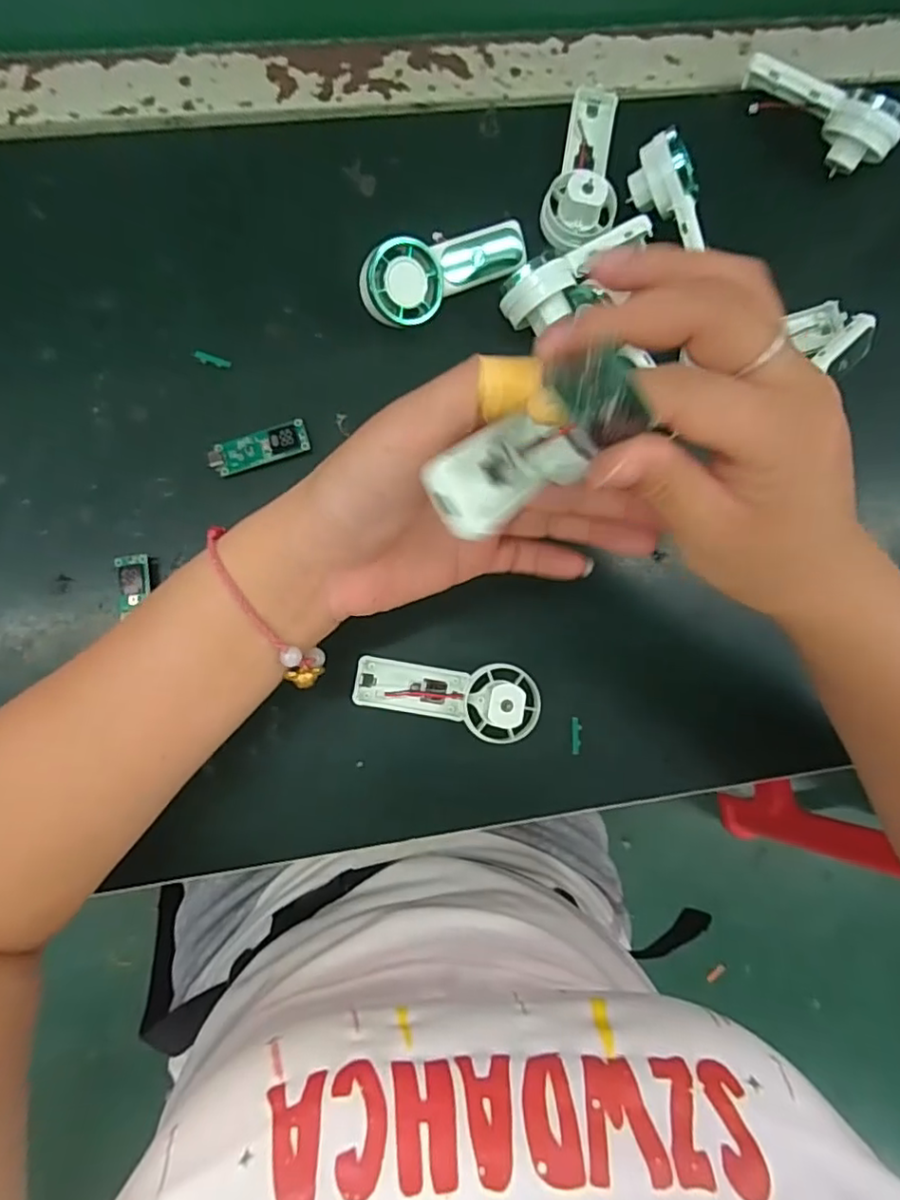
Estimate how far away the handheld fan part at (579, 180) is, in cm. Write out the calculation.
Endpoints: (604, 90), (563, 253)
Physical size ≈ 9.2 cm
Size in pixels = √((604 - 563)² + (253 - 90)²) = 168 px
Focal length ≈ 610 px
Distance = focal length × physical size / size in pixels = 610 × 9.2 / 168 = 33.4 cm
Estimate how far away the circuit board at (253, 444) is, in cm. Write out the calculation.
Endpoints: (208, 466), (308, 434)
Physical size ≈ 5.6 cm
Size in pixels = √((308 - 208)² + (466 - 434)²) = 105 px
Distance = focal length × physical size / size in pixels = 610 × 5.6 / 105 = 32.5 cm
